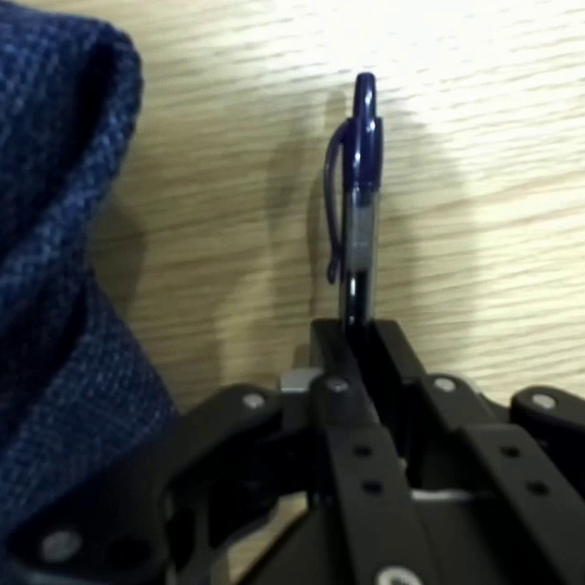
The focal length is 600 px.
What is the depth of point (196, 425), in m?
0.112
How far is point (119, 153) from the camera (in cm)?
11.0
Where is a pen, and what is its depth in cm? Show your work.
Location: (362, 163)
Opposite edges: (342, 316), (360, 73)
Apparent size = √((360 - 342)² + (316 - 73)²) = 244 px
True size ≈ 6.3 cm
Depth = focal length × true size / apparent size = 600 × 6.3 / 244 = 15.5 cm
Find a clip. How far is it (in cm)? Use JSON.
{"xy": [328, 194], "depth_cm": 16.9}
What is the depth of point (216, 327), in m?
0.182
